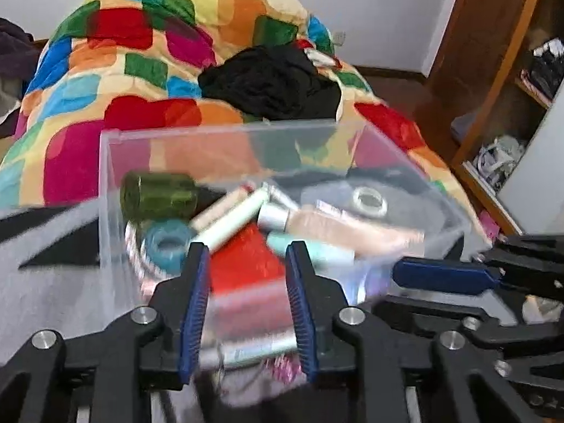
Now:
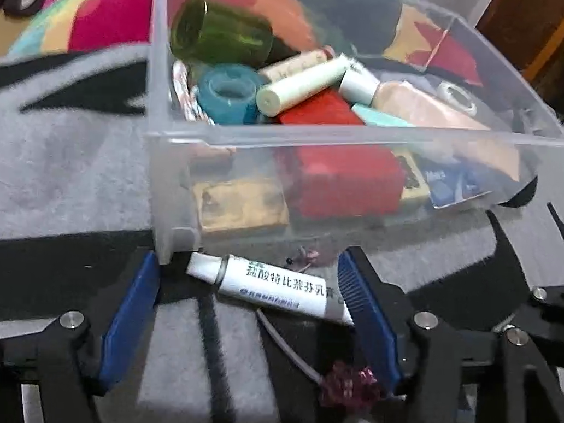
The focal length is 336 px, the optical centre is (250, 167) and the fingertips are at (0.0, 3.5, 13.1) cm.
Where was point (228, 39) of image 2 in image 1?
[163, 200]
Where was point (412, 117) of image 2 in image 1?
[320, 237]
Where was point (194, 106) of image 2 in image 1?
[143, 259]
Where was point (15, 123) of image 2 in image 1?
[16, 280]
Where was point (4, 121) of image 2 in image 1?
[8, 278]
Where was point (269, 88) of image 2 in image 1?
[198, 240]
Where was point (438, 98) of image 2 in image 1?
[348, 210]
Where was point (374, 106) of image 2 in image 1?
[287, 232]
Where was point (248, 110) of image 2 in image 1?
[183, 261]
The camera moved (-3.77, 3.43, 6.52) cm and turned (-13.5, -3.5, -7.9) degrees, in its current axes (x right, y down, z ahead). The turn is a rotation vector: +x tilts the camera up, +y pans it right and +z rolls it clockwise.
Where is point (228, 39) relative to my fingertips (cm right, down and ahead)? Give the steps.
In image 1: (163, 200)
Lens distortion: too large to triangulate
Estimated depth ≈ 18.3 cm
Right of the camera ≈ -1.2 cm
Down from the camera ≈ -7.3 cm
From the fingertips = (right, down, depth) − fingertips = (-1.2, -7.3, 18.3) − (0.0, 3.5, 13.1) = (-1.2, -10.8, 5.2) cm
Between the fingers? no
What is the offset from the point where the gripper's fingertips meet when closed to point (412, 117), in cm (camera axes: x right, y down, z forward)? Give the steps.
In image 1: (320, 237)
Lens distortion: too large to triangulate
Estimated depth ≈ 20.5 cm
Right of the camera ≈ 10.9 cm
Down from the camera ≈ -3.3 cm
From the fingertips = (right, down, depth) − fingertips = (10.9, -3.3, 20.5) − (0.0, 3.5, 13.1) = (10.9, -6.8, 7.4) cm
Between the fingers? no
